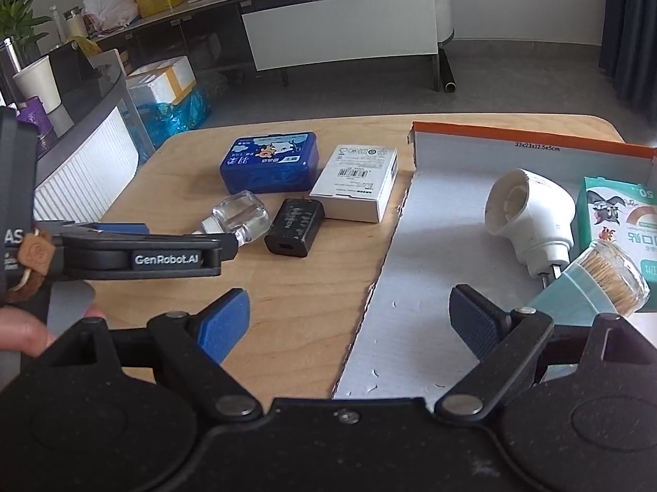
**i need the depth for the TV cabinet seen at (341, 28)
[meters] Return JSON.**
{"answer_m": 1.076}

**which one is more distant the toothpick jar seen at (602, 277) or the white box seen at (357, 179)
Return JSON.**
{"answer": "white box"}

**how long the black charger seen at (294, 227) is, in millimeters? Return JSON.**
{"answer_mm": 49}

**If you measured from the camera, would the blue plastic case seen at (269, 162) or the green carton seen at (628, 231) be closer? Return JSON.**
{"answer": "green carton"}

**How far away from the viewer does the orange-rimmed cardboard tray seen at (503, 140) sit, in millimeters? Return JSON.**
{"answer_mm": 301}

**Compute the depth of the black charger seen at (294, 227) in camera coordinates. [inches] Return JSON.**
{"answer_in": 11.3}

